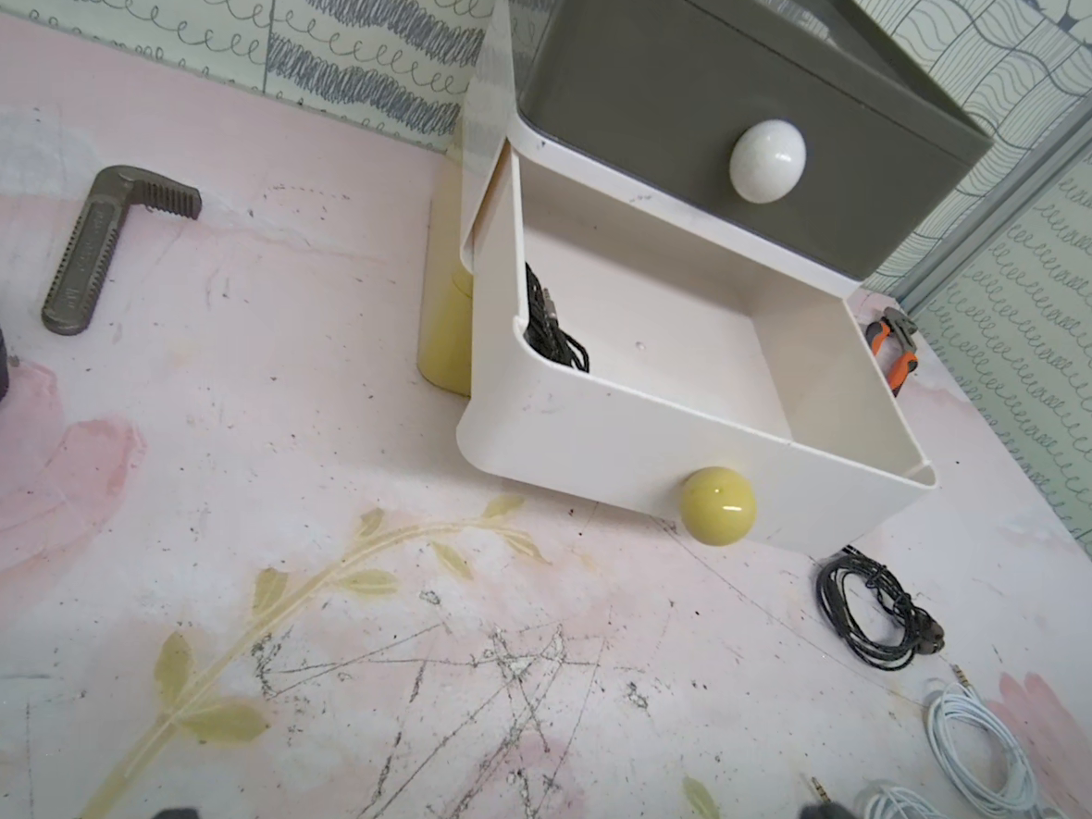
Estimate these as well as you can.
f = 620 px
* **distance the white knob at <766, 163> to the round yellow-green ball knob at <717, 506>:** 5in
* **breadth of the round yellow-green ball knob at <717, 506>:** 1in
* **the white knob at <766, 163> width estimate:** 1in
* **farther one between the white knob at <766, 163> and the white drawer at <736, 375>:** the white drawer
